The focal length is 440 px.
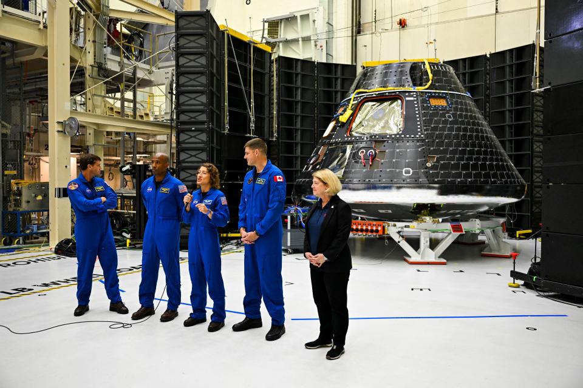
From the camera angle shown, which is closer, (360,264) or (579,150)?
(579,150)

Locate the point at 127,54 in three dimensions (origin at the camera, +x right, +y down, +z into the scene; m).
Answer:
(-5.66, -4.84, 15.36)

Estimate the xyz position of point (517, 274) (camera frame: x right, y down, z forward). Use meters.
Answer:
(3.41, 1.22, 6.70)

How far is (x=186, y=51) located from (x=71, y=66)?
5616mm

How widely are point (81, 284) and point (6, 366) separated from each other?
58.5 inches

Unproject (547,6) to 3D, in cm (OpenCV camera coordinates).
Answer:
(313, -230, 543)

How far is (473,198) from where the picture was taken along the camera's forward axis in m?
8.10

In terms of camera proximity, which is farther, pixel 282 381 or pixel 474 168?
pixel 474 168

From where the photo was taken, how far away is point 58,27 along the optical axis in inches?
399

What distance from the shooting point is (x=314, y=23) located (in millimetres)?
17234

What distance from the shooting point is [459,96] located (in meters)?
8.99

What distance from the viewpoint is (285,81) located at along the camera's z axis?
1406cm

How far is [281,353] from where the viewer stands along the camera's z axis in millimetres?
3941

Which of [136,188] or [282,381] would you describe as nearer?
[282,381]

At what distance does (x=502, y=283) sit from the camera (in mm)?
6949

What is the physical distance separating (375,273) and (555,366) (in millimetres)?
4064

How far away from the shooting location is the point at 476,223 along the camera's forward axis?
866cm

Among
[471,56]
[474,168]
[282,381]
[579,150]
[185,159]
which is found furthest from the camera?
[471,56]

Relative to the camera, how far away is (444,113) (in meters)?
8.57

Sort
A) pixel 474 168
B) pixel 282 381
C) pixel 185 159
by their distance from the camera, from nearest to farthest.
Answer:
pixel 282 381, pixel 474 168, pixel 185 159

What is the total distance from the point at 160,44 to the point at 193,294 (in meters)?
19.9

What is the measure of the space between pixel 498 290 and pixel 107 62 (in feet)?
40.9

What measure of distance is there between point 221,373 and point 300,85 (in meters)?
11.9
